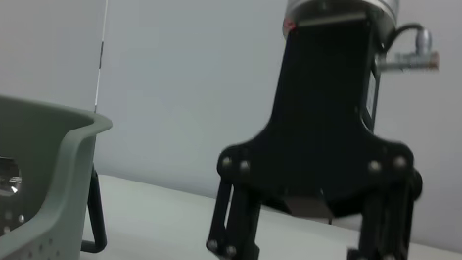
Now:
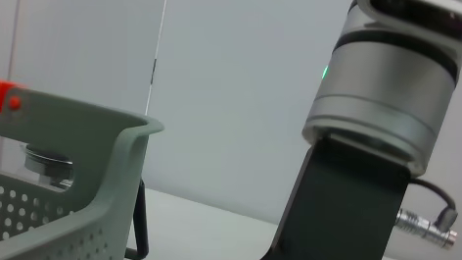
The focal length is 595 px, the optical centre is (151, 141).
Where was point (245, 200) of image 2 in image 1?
[200, 180]
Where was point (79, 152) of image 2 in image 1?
[25, 153]
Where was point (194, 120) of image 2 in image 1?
[145, 102]
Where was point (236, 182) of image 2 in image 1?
[190, 162]
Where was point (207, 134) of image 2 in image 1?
[158, 117]
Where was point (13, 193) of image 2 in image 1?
out of view
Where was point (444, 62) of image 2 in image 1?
moved
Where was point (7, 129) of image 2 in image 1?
out of view
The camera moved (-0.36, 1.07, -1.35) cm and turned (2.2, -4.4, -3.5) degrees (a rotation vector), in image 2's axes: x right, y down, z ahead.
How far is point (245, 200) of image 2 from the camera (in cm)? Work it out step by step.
Same point in image 1: (200, 180)
Lens distortion: small
With the camera's turn undone = (200, 180) rotated by (-2.2, 4.4, 3.5) degrees = (243, 208)
Parallax in y = 208 - 200 = 8 px, too small to triangulate
Depth by eye ≈ 91.9 cm
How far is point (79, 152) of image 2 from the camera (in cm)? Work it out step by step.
Same point in image 1: (25, 153)
Lens distortion: small
With the camera's turn undone = (25, 153) rotated by (-2.2, 4.4, 3.5) degrees = (71, 169)
Parallax in y = 169 - 152 = 17 px
Pixels from centre = 169 - 141 = 28 px
Depth = (focal length × move down - pixels from centre × move ahead) / parallax = (595 × 1.07 - 28 × (-1.35)) / 17 = (636.65 - (-37.8)) / 17 = 674.45 / 17 = 39.7 cm
